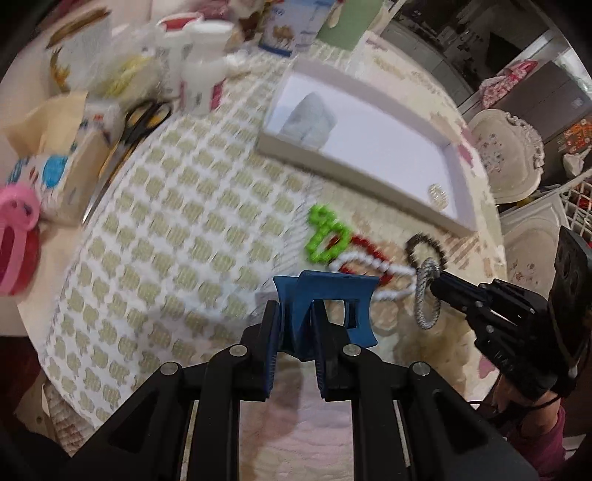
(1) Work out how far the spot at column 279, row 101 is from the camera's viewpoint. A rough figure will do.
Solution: 0.25 metres.
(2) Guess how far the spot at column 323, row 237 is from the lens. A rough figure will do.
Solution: 0.21 metres.
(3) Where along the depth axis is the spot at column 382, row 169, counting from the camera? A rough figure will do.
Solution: 0.27 metres.
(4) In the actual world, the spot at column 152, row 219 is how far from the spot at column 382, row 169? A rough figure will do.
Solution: 0.27 metres.
